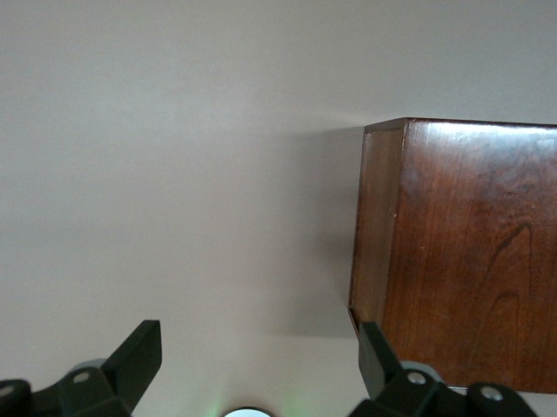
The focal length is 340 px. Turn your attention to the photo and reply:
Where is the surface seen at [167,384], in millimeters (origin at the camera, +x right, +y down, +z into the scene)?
(-236, 358, 695)

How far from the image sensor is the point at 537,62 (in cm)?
55.8

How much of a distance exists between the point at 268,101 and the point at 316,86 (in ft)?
0.280

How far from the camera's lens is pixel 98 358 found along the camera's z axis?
0.687m

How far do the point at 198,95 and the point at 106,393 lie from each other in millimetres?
555

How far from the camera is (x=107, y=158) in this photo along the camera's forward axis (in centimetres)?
60.8

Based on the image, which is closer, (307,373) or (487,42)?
(487,42)

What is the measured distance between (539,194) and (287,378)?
548mm

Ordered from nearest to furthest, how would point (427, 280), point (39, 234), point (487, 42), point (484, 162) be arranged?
1. point (484, 162)
2. point (427, 280)
3. point (487, 42)
4. point (39, 234)

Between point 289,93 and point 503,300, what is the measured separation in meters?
0.441

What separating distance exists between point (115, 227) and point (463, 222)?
57.9cm

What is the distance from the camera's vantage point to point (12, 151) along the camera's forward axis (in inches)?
23.94

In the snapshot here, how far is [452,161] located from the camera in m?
0.386

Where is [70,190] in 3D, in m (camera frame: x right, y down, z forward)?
(-0.390, -0.040, 0.620)

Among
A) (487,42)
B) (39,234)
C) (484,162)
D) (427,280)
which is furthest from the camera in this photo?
(39,234)

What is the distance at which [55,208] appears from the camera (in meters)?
0.628

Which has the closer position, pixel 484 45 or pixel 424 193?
pixel 424 193

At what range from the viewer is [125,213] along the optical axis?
627 millimetres

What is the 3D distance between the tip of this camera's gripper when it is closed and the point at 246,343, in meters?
0.550

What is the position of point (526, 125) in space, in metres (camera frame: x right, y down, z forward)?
(0.278, -0.098, 0.378)

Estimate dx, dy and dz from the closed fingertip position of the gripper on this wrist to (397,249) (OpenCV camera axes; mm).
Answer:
(151, -17, 245)

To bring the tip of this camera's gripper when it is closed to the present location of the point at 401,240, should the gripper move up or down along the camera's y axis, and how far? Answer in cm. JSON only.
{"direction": "up", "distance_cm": 2.8}

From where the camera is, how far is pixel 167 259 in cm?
64.2

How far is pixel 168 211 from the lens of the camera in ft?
2.047

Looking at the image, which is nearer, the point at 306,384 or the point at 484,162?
the point at 484,162

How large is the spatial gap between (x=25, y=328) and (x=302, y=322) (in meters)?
0.559

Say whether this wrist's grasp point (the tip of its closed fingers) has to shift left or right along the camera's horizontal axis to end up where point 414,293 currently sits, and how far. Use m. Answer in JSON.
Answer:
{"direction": "right", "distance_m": 0.177}
